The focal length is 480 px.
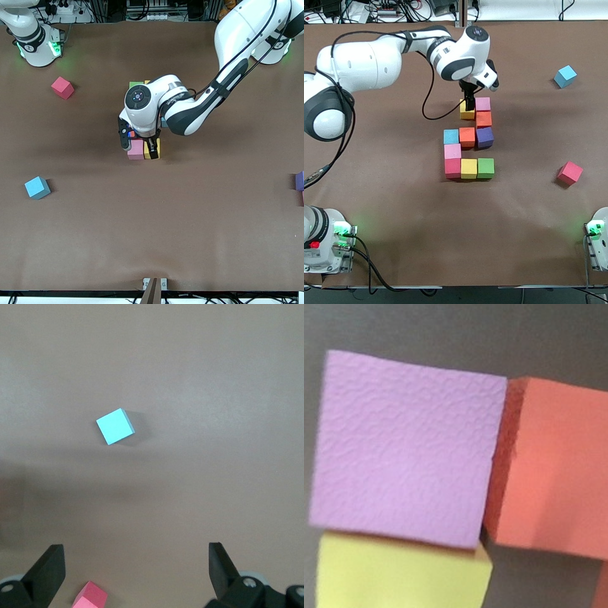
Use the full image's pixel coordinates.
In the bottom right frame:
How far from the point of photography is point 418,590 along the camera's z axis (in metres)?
0.170

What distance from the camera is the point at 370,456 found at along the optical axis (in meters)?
0.161

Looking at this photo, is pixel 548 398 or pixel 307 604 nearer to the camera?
pixel 548 398

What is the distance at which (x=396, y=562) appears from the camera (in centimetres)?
16.8

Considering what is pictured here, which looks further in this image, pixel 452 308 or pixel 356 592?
pixel 452 308

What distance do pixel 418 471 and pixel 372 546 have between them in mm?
32

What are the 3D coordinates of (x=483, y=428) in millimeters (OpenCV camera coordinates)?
(9, -9, 164)

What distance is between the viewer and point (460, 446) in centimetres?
16.4

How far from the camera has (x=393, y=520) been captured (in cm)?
16.4

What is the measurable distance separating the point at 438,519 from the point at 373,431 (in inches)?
1.46

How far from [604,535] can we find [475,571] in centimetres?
4.8

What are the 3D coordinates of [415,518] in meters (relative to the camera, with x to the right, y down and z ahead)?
(-0.014, 0.022, 0.165)

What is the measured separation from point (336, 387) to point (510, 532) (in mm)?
78

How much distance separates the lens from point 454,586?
0.171 metres

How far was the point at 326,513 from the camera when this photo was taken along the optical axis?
0.529 ft

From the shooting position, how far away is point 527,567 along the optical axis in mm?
237
